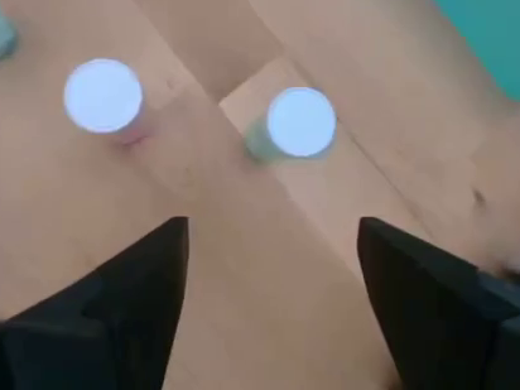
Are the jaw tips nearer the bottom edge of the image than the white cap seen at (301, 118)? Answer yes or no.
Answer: yes
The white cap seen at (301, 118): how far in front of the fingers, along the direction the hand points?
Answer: 1.8 inches
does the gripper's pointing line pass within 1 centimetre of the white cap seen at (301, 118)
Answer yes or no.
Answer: no
